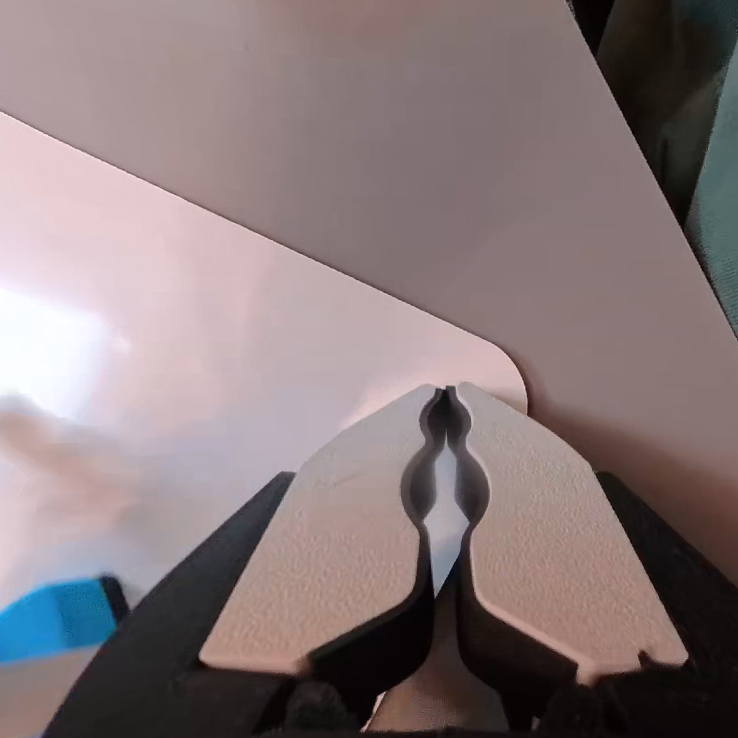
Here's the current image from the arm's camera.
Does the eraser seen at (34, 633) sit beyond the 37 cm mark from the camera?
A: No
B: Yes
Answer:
A
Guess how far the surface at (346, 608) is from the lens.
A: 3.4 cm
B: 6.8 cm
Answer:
B
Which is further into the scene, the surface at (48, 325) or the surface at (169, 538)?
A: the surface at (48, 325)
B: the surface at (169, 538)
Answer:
A
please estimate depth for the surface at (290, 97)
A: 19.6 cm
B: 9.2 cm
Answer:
A
